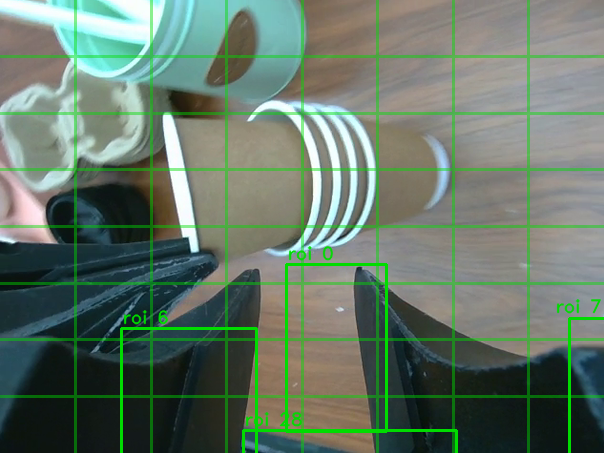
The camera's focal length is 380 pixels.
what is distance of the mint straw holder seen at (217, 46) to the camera 9.8 inches
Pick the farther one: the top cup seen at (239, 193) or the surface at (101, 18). The surface at (101, 18)
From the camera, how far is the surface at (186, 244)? 6.9 inches
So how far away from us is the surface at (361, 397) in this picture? 14.6 inches
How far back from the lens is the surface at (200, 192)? 6.5 inches
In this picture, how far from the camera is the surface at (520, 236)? 11.0 inches
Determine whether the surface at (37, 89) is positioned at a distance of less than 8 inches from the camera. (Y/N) N
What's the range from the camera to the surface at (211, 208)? 6.6 inches
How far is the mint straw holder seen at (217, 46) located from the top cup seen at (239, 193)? 5.1 inches
